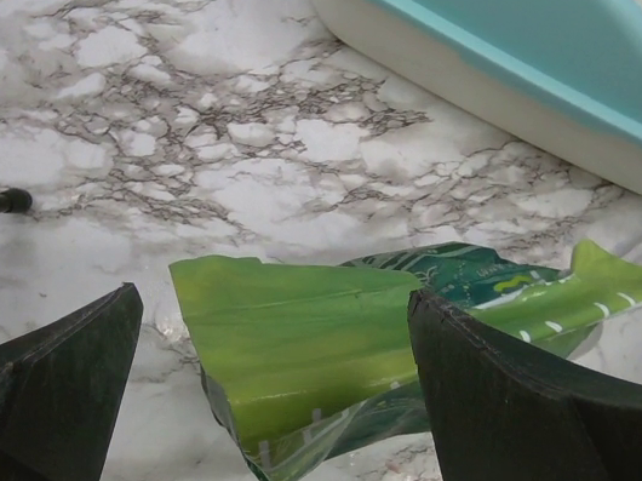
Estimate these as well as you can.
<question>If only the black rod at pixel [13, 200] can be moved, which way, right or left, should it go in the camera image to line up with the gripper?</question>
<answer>Right.</answer>
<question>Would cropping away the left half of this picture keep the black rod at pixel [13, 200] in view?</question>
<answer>No.</answer>
